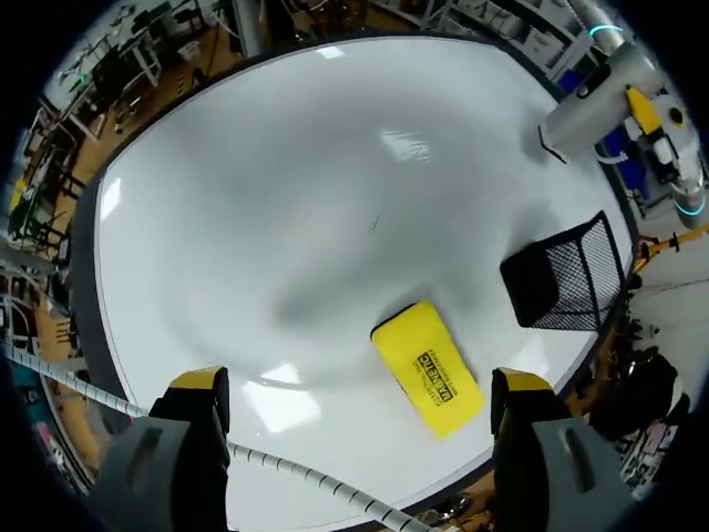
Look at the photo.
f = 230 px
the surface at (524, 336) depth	18.6 cm.
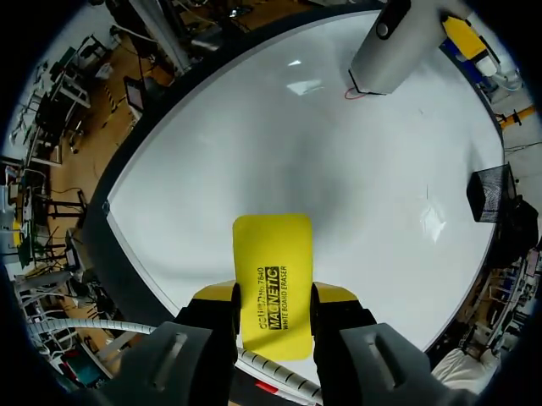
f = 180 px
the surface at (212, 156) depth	18.0 cm.
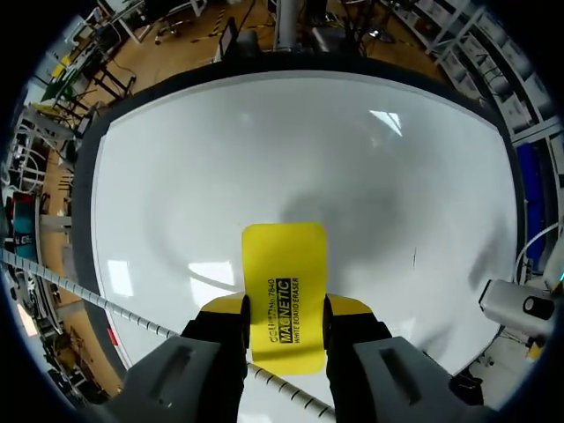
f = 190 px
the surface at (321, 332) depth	8.8 cm.
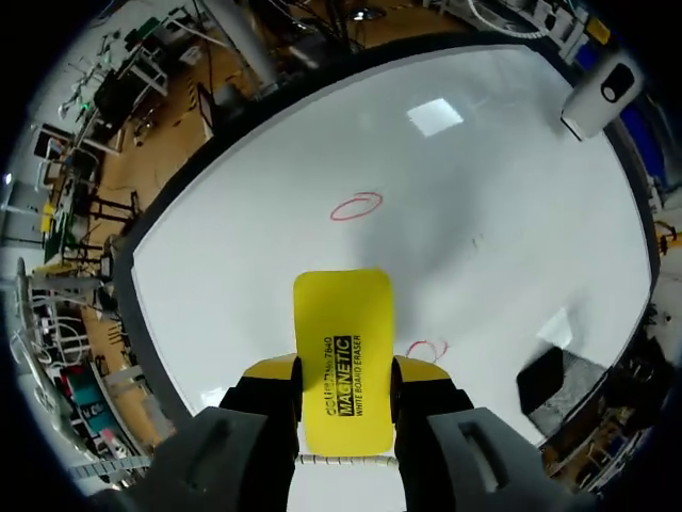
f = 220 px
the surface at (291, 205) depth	21.3 cm.
